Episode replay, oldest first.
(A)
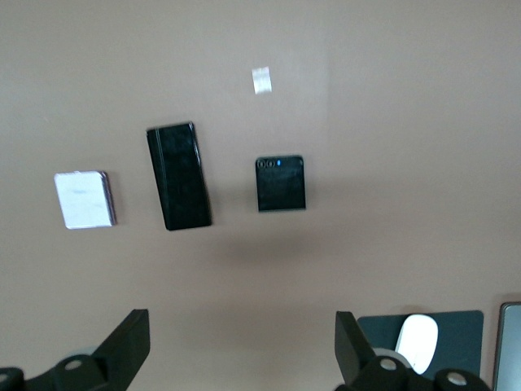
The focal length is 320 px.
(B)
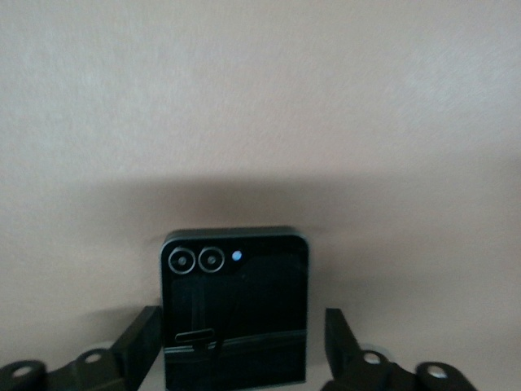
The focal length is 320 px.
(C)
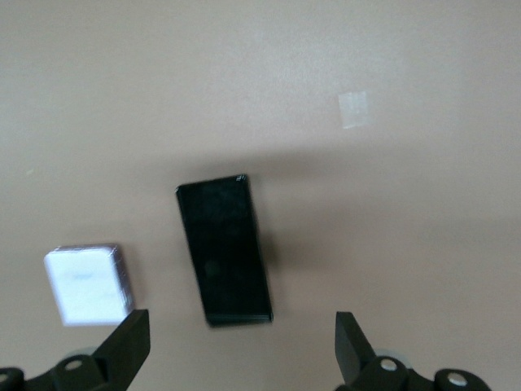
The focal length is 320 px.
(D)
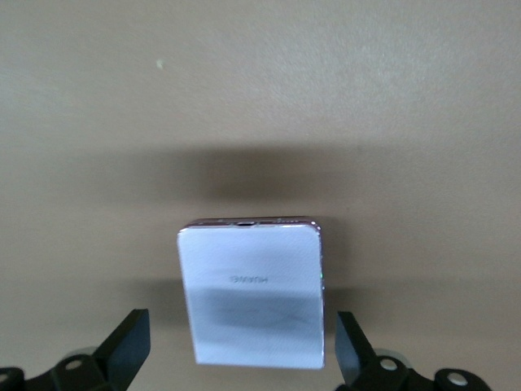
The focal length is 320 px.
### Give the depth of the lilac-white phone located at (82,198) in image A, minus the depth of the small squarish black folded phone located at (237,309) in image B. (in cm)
33.2

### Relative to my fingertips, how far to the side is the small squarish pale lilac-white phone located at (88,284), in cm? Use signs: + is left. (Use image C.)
+17.5

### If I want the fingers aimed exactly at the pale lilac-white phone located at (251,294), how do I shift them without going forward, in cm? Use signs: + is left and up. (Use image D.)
(-0.4, +1.1)

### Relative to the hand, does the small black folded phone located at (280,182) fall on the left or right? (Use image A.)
right

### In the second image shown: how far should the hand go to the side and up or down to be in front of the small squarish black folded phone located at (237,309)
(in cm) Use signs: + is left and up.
(+0.2, +1.1)

